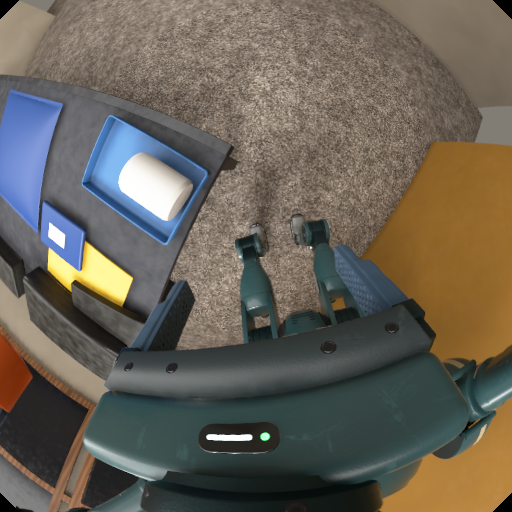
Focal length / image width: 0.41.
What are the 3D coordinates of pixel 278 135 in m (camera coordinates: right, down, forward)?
(0.130, -0.696, 1.073)

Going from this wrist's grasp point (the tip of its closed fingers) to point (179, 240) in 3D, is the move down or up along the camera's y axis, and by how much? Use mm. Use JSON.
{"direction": "up", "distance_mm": 57}

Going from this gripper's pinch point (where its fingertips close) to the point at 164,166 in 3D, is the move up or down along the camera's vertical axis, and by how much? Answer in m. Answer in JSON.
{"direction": "up", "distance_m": 0.210}

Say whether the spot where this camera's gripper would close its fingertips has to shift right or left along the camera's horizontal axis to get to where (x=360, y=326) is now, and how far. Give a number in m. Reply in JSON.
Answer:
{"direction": "right", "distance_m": 0.029}

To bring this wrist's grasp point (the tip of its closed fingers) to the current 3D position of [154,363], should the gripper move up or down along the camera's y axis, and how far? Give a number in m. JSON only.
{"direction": "down", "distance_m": 0.024}

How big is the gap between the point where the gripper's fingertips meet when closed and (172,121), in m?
0.477

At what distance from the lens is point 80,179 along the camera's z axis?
0.469 meters

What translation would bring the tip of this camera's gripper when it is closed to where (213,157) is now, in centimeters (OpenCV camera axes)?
(-10.6, -25.3, 31.2)

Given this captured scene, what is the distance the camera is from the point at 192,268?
4.682 feet

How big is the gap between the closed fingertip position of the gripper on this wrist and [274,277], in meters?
1.307

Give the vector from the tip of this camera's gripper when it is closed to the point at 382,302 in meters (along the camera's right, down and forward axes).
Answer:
(0.052, 0.006, -0.073)

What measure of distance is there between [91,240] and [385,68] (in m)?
1.889

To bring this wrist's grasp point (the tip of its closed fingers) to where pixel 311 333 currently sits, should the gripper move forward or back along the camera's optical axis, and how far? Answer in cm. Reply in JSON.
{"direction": "back", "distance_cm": 9.1}

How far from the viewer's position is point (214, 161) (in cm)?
46.8

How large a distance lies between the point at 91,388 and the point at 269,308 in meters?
1.518

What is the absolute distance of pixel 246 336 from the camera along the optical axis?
0.580 meters

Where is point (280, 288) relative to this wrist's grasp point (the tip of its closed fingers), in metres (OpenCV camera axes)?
(0.172, 0.218, 1.330)

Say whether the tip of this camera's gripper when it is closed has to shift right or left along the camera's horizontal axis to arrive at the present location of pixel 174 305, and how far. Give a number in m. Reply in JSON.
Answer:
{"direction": "left", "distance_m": 0.056}

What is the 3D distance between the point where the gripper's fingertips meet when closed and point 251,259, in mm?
618

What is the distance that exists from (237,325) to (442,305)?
1.423 m
